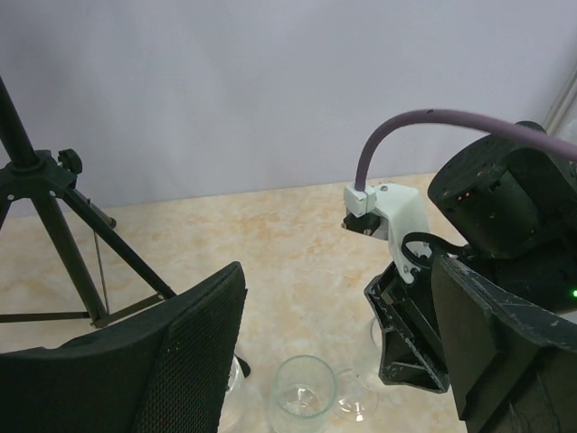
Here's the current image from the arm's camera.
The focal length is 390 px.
Which side of centre, right or left, is the only one the thin black leg at (x=48, y=210) is present in?
Answer: left
Which direction, right or left, would the tripod leg at (x=0, y=207) travel in this view if relocated to the gripper's other side?
Answer: right
